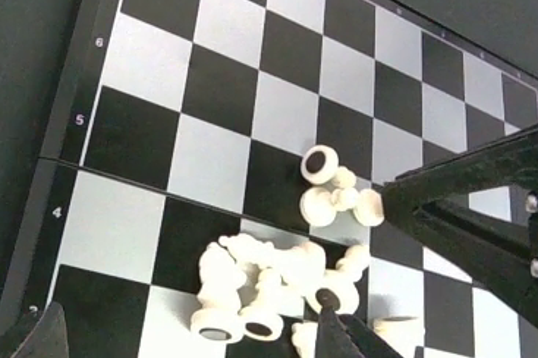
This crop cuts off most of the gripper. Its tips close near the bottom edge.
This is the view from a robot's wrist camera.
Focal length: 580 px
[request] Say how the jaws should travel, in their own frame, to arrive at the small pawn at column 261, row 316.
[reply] The fingertips will meet the small pawn at column 261, row 316 after a gripper-frame move of 0.9 inches to the right, 2.5 inches down and 3.0 inches forward.
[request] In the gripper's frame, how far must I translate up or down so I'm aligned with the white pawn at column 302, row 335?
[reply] The TCP, moving up or down in the tool frame to center on the white pawn at column 302, row 335, needs to go 3.1 inches down.
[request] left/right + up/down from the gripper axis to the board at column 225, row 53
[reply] To center the board at column 225, row 53 on the tool axis, the gripper moves 0.4 inches to the right and 0.1 inches up.
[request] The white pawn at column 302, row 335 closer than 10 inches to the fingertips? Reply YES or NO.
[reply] YES
